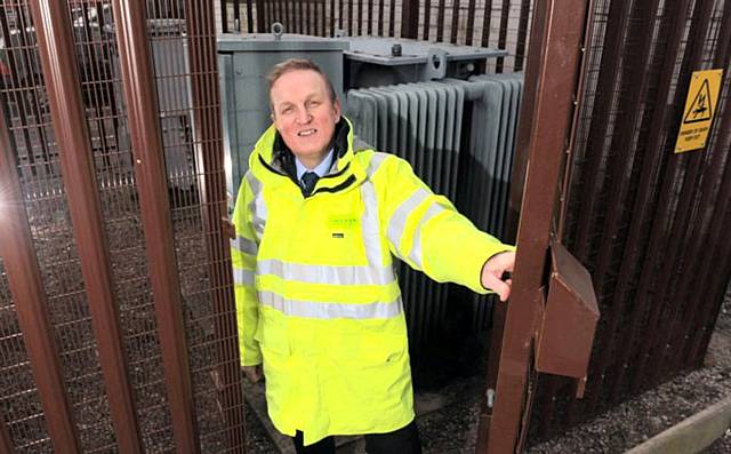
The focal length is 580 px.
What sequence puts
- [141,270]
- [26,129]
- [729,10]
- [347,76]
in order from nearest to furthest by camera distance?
[26,129], [141,270], [729,10], [347,76]

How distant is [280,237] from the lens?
2031 mm

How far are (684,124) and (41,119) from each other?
2743 mm

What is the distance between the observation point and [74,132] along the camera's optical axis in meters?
1.43

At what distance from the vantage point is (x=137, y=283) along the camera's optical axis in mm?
1727

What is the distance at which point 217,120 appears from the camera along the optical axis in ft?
5.38

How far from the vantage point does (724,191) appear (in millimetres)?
3240

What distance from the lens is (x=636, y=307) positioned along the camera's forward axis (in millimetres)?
3150

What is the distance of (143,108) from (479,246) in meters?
0.94

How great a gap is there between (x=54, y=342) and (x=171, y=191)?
1.73ft

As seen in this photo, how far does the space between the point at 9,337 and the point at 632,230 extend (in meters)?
2.68

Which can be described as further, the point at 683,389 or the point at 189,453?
the point at 683,389

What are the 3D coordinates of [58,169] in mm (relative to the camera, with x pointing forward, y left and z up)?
(1480, 786, 146)

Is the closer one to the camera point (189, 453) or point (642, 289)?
point (189, 453)

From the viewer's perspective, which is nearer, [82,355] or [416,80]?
[82,355]

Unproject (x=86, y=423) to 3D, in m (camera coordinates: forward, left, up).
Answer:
(2.00, 0.96, -0.68)

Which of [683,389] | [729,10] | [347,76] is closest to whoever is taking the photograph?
[729,10]

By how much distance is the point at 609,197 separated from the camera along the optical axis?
277 cm

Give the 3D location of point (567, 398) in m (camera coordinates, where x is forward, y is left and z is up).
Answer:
(3.22, -1.12, -0.96)

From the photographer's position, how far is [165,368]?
174 cm

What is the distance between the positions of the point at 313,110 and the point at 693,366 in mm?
3262

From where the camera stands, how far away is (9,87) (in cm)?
139

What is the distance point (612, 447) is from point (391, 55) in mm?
2874
